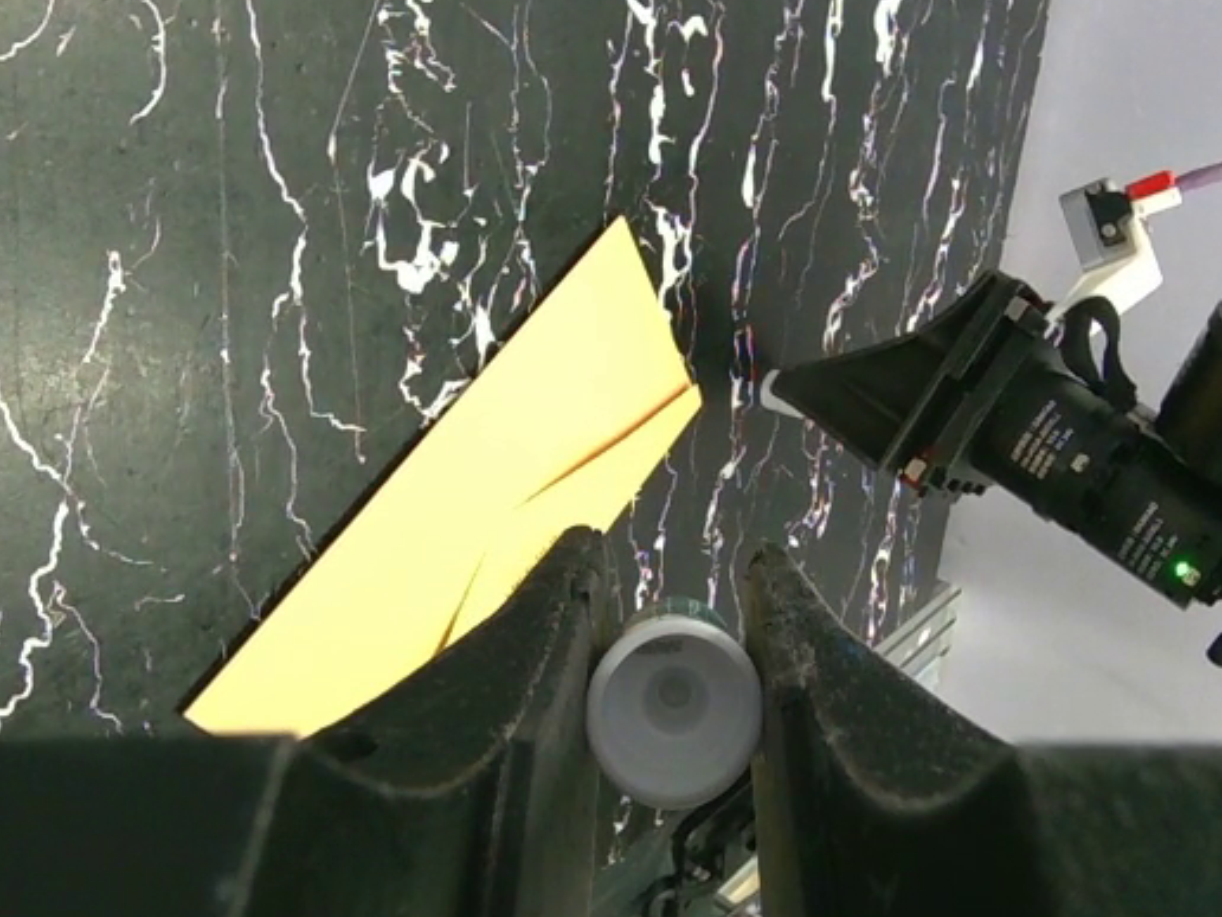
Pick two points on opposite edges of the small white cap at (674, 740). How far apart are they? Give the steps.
Physical size ≈ 2.1 cm
Endpoints: (674, 614), (674, 809)
Apparent size = 809 - 614 = 195 px
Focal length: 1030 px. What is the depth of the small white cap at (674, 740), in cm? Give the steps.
Distance from the camera = focal length × physical size / apparent size = 1030 × 2.1 / 195 = 11.1 cm
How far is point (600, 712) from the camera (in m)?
0.112
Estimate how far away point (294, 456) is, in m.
0.296
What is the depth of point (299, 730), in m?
0.322
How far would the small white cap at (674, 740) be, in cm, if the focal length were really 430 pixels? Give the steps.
Distance from the camera = focal length × physical size / apparent size = 430 × 2.1 / 195 = 4.6 cm
